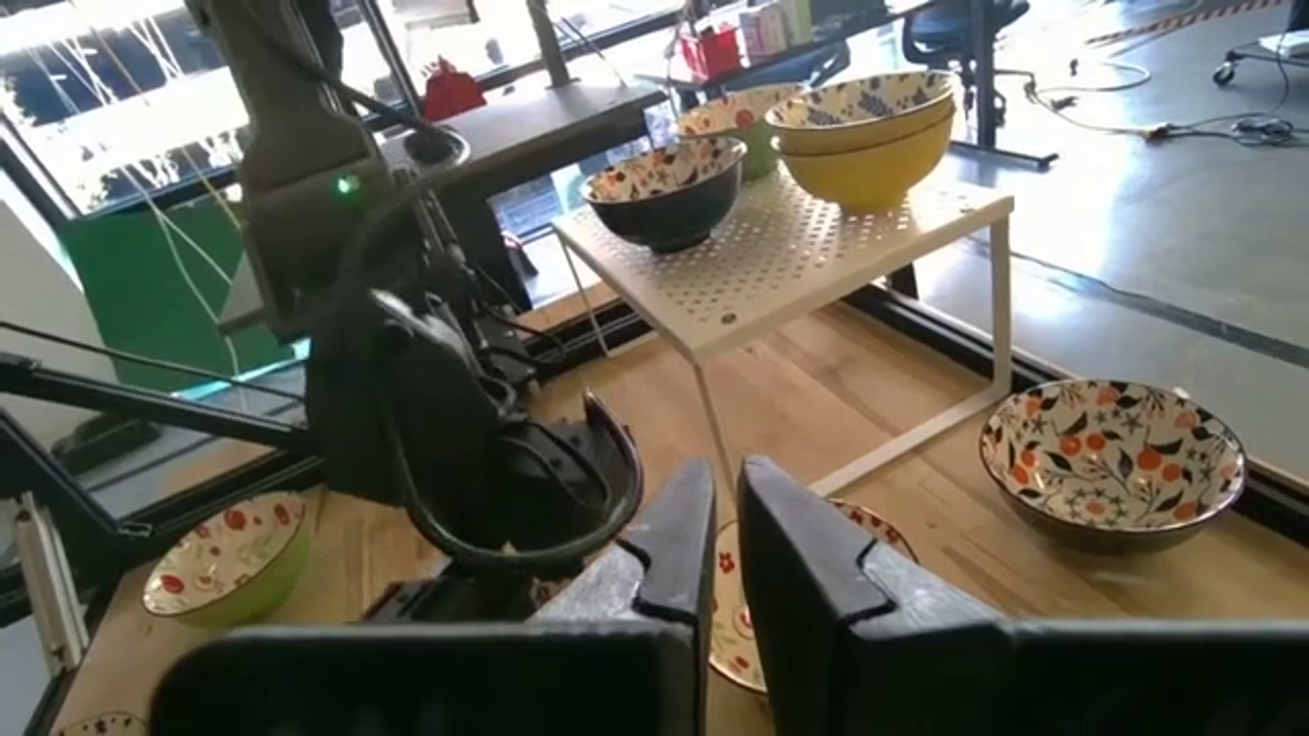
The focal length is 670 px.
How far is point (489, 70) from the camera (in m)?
2.643
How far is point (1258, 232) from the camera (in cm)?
203.0
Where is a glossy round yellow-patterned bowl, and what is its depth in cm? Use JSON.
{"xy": [866, 176], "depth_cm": 40.9}
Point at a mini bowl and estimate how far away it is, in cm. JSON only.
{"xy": [661, 197], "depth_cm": 43.0}
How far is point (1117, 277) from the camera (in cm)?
204.7
